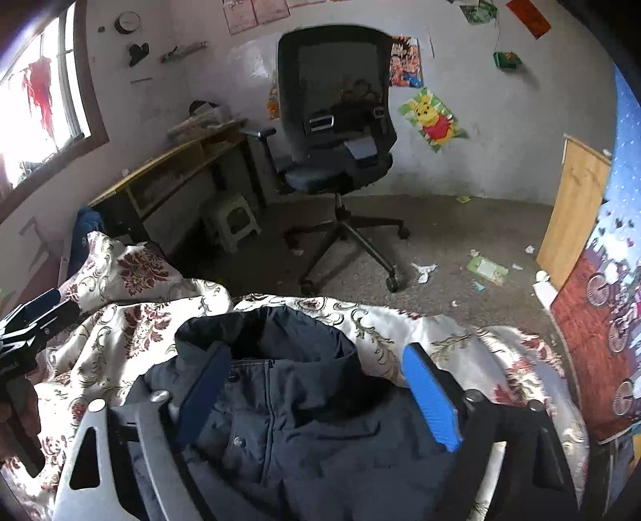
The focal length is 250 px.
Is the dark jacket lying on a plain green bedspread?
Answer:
No, the bedding is cream with a floral pattern.
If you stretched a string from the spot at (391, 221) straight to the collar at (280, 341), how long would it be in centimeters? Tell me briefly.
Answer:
The distance is about 109.1 cm.
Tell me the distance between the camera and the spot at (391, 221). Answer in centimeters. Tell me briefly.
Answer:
Around 122.2 cm.
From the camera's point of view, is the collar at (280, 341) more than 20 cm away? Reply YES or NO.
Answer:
YES
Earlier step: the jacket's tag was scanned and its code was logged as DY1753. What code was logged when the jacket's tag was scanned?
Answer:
The logged code was DY1753.
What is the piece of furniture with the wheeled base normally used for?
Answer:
It is normally used for sitting, often while working at a desk.
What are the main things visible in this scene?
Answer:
Jacket, floral bedding, office chair, desk, stool, window, wall pictures, gripper parts.
